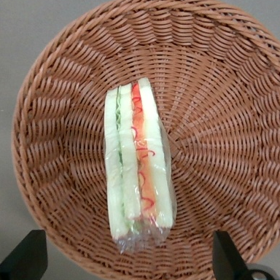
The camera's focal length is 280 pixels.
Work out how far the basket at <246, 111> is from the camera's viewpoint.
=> 11.7 in.
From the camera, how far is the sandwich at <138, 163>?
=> 8.8 in.
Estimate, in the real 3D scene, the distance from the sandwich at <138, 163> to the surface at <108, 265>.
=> 5.7 in.
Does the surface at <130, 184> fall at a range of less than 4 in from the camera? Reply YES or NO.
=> NO.
